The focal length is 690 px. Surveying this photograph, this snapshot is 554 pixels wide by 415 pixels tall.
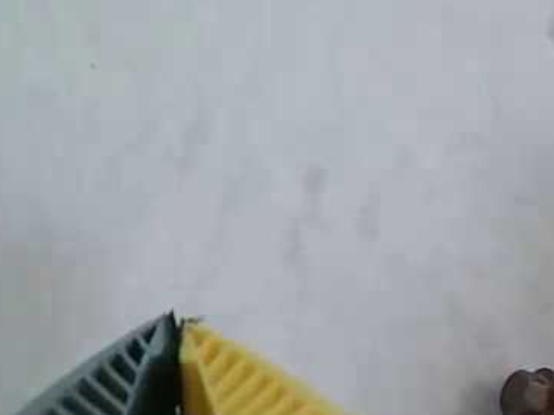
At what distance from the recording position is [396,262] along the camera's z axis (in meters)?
0.225

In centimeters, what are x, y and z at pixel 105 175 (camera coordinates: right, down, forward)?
(-5.6, -1.0, 21.9)

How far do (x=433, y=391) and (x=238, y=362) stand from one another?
0.110 meters

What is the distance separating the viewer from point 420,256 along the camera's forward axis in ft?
0.745

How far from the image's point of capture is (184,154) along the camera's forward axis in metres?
0.227

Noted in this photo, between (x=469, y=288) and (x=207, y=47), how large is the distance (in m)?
0.123

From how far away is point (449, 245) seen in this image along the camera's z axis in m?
0.230

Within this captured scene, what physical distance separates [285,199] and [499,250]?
0.236 ft

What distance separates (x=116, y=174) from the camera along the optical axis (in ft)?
0.722

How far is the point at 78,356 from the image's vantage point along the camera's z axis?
0.195 metres

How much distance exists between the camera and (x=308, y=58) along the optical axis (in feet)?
0.832

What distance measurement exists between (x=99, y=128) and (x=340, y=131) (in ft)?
0.273

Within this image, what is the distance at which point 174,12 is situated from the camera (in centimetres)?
25.4

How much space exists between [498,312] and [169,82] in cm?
13.3

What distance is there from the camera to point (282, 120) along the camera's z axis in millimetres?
239

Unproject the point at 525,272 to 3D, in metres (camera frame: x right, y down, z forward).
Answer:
(0.080, 0.021, 0.229)

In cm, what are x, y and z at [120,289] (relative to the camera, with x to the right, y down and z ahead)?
(-4.7, 2.5, 20.5)

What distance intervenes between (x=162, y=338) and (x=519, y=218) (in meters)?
0.158
